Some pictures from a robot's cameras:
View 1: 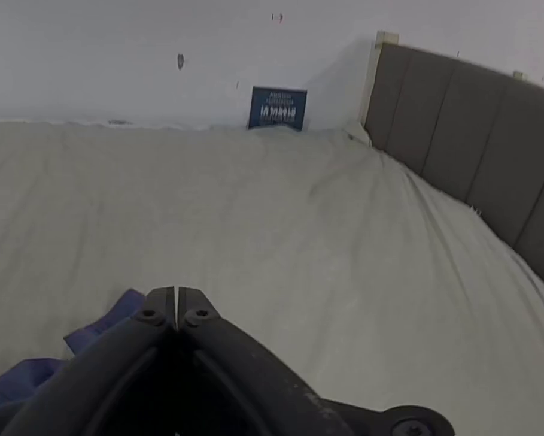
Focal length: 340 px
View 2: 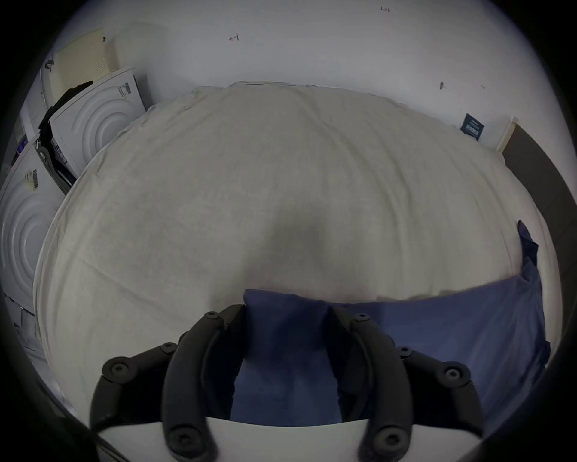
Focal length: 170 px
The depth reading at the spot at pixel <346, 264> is 121 mm.
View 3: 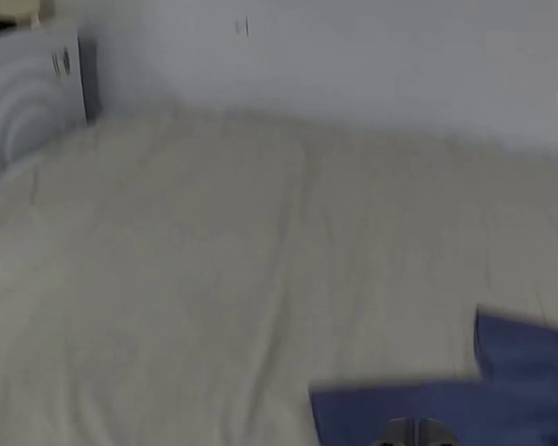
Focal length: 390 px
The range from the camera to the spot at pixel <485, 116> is 992 mm.
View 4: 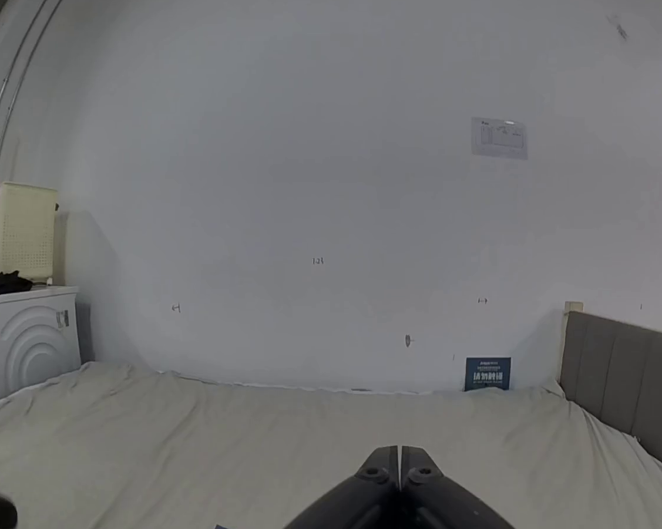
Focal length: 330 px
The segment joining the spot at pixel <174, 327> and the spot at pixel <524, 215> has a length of 1502 mm.
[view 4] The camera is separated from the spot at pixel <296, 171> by 1272 mm.
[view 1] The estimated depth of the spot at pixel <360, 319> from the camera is 407 mm.
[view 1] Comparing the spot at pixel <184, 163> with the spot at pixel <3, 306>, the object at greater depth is the spot at pixel <184, 163>.
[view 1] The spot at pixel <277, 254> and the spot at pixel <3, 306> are 358 mm apart.
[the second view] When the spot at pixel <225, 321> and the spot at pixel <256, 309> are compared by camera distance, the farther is the spot at pixel <256, 309>.
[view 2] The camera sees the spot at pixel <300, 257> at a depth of 124 mm.
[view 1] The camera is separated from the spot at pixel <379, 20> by 953 mm.
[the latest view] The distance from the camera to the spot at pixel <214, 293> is 1329 mm.
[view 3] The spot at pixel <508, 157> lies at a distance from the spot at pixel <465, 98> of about 257 mm.
